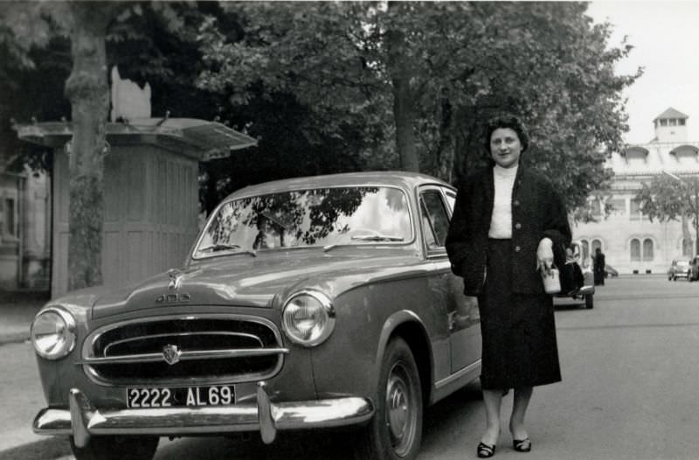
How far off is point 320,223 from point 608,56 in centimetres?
2431

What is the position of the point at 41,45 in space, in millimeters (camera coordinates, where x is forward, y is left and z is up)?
(9539, 3095, 1857)

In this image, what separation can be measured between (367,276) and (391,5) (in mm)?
14637

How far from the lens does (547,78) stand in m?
21.1

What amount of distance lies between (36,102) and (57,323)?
15.9 meters

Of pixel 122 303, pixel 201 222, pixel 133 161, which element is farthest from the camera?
pixel 201 222

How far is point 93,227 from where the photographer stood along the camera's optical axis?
1084 cm

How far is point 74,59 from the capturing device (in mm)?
10438

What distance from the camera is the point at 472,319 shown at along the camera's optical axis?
22.9 ft

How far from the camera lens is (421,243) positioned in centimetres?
625

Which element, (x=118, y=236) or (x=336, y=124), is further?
(x=336, y=124)

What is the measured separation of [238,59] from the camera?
20.3 metres

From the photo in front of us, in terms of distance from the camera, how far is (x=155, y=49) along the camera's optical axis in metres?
18.4

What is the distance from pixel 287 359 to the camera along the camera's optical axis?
4.59m

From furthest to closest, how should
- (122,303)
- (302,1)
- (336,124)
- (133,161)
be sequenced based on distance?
(336,124), (302,1), (133,161), (122,303)

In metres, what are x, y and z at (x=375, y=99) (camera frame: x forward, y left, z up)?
(25.19, -0.68, 3.47)

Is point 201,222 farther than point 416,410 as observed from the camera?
Yes

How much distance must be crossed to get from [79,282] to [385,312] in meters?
6.52

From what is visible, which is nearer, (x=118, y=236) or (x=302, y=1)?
(x=118, y=236)

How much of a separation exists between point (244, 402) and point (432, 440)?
2.05 m

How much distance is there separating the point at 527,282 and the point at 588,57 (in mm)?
20693

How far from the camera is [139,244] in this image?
1612cm

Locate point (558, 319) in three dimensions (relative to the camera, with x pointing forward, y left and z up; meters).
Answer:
(18.94, -4.18, -1.79)
